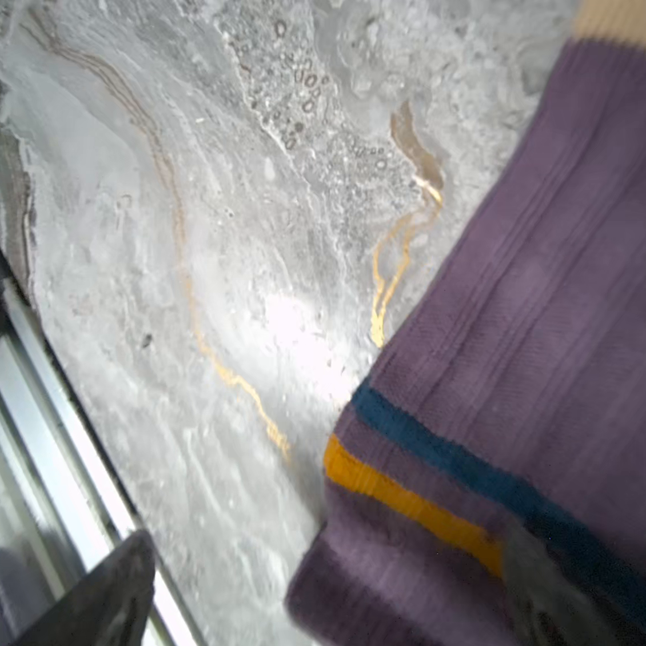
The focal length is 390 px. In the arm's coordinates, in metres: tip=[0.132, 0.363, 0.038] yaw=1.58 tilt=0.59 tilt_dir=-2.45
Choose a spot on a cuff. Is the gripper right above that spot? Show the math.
Cuff: pixel (395, 582)
Going straight down, the gripper lands at: (355, 515)
Gap right in the image ≈ 0.012 m
Gap up in the image ≈ -0.017 m
Image right, in the arm's axes = (cos(yaw), sin(yaw)) = (cos(1.58), sin(1.58)) = (-0.009, 1.000)
Image up, in the arm's axes = (-sin(yaw), cos(yaw)) = (-1.000, -0.009)
Move = gap right × image right + gap up × image up = 0.012 × (-0.009, 1.000) + (-0.017) × (-1.000, -0.009) = (0.017, 0.012) m
New position = tip + move = (0.132, 0.363) + (0.017, 0.012) = (0.149, 0.375) m
Distance to move = √(0.017² + 0.012²) = 0.021 m
Lined up (within 0.02 m)? 0.021 ≥ 0.02, so no
